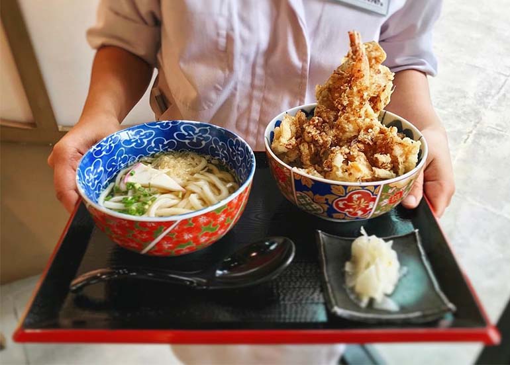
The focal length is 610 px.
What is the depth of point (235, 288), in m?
0.524
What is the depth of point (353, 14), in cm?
67.6
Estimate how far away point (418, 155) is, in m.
0.594
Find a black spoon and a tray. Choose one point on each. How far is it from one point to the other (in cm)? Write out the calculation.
Black spoon: pixel (214, 276), depth: about 53.1 cm
Tray: pixel (238, 308), depth: about 50.7 cm
Difference across the image: about 3.1 cm
Depth difference = 53.1 - 50.7 = 2.4 cm
Distance = sqrt(difference across the image^2 + depth difference^2) = sqrt(3.1^2 + 2.4^2) = 3.9 cm
